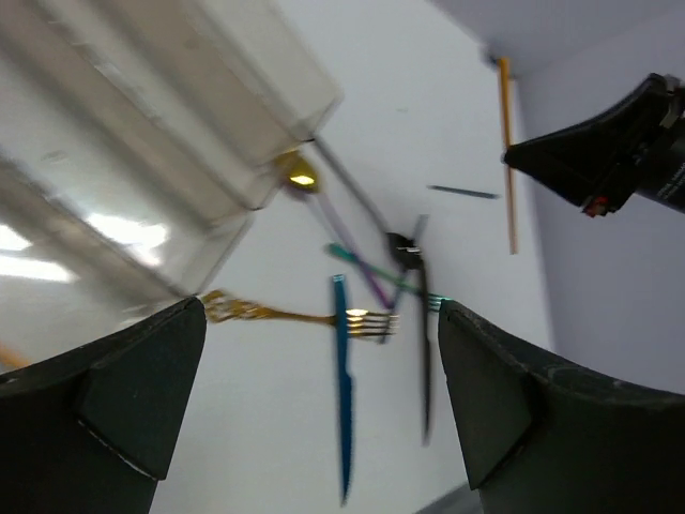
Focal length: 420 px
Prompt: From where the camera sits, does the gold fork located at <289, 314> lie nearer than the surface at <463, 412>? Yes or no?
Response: No.

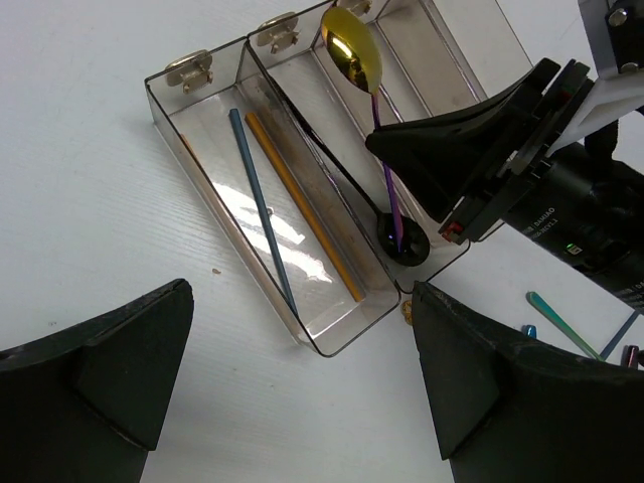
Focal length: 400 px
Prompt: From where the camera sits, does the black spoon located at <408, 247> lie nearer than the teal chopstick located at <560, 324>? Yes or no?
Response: Yes.

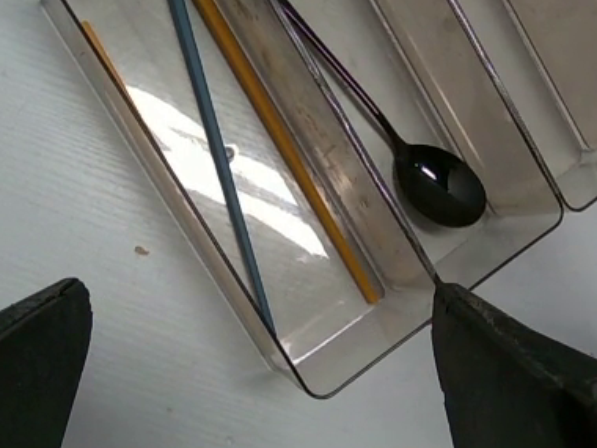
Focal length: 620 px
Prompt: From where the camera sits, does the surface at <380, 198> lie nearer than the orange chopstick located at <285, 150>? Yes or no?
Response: Yes.

